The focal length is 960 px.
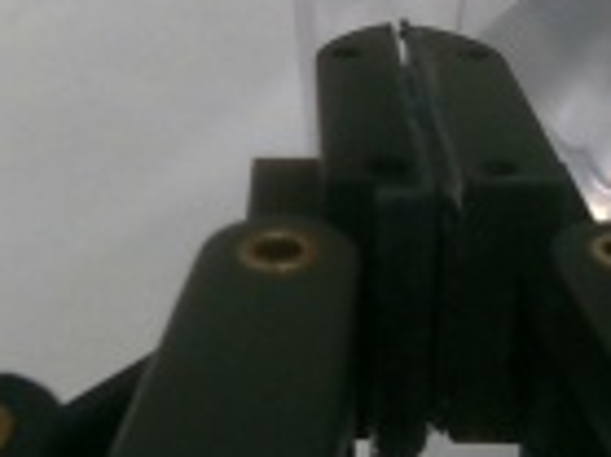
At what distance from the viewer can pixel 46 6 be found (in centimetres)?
20.8

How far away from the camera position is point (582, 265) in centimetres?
7.8

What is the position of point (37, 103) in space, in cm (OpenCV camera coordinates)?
(-5.4, -2.6, 19.5)

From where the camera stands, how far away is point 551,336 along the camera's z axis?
0.263ft

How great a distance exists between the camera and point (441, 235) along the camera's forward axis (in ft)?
0.29

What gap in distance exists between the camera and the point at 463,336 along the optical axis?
90mm

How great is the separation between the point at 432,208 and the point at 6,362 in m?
0.10

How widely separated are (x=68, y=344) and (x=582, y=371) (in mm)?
113

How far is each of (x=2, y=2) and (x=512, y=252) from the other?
0.517ft

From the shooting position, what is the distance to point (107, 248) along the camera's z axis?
0.581ft

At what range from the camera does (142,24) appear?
0.670 ft

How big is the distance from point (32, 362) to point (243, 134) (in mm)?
58

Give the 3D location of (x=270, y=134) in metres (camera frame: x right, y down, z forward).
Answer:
(-0.007, -0.019, 0.187)

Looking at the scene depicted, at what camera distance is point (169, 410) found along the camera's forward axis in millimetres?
64

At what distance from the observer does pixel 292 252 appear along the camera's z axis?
83 millimetres

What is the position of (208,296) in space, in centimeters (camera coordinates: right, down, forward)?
(-0.8, 0.5, 7.6)

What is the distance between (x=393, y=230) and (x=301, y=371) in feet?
0.08
